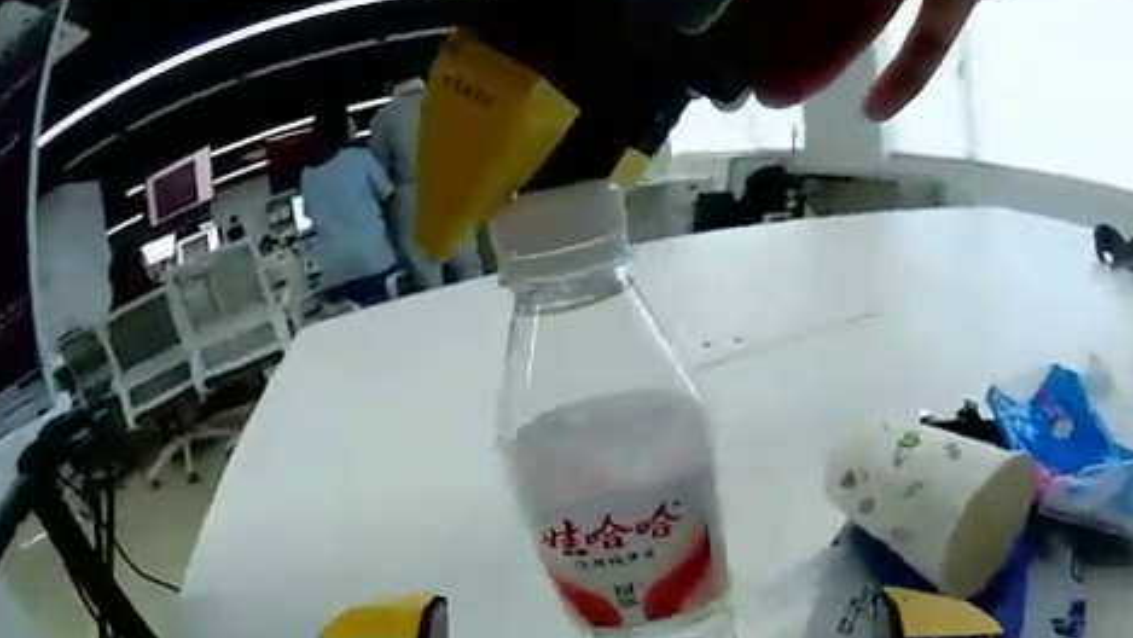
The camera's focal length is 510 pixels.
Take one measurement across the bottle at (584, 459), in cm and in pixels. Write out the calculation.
Actual size ~ 5.1 cm
Edge pixels: (512, 484), (704, 419)
Size in the image = sqrt((704 - 512)**2 + (484 - 419)**2) = 203 px
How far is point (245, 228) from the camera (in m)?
4.154
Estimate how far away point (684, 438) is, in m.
0.124
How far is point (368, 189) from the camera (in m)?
2.021
